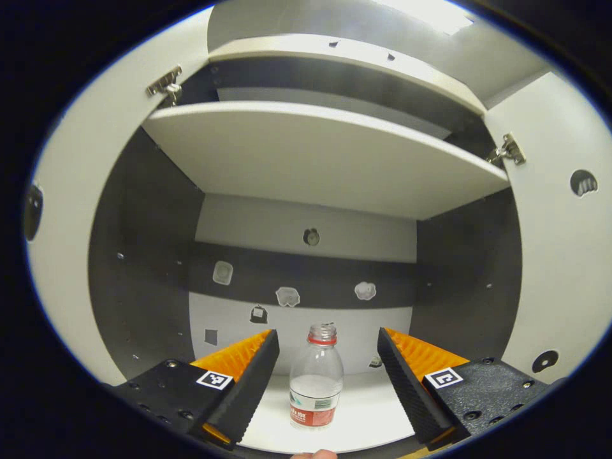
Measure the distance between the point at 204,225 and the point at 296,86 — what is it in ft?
1.11

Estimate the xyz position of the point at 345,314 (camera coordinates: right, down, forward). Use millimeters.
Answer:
(75, 193, 369)

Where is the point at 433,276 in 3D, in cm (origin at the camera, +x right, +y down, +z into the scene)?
(25.6, 11.1, 34.6)

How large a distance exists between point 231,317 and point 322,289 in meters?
0.19

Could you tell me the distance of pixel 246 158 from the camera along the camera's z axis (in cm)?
25.2

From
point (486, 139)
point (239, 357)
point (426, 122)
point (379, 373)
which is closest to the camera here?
point (239, 357)

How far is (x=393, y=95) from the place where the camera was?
0.790 feet

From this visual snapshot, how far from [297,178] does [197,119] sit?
0.18 meters

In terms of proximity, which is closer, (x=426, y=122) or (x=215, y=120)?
(x=215, y=120)

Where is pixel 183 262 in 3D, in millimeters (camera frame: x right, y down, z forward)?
(-230, 68, 328)

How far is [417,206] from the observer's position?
0.34 metres

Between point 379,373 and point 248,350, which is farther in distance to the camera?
point 379,373

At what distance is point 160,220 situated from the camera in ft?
0.80

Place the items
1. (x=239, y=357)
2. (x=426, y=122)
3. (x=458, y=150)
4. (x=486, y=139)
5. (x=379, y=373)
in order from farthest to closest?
(x=379, y=373) → (x=426, y=122) → (x=486, y=139) → (x=458, y=150) → (x=239, y=357)

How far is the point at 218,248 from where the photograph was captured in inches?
14.70

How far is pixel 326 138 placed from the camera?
197 mm

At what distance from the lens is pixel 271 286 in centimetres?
36.9

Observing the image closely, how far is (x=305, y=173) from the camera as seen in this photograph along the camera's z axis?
282 mm

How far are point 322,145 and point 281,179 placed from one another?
4.58 inches

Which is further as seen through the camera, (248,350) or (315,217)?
(315,217)

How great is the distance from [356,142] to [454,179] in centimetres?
15.6

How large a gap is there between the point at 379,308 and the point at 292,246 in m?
0.23

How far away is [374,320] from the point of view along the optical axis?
0.37 m
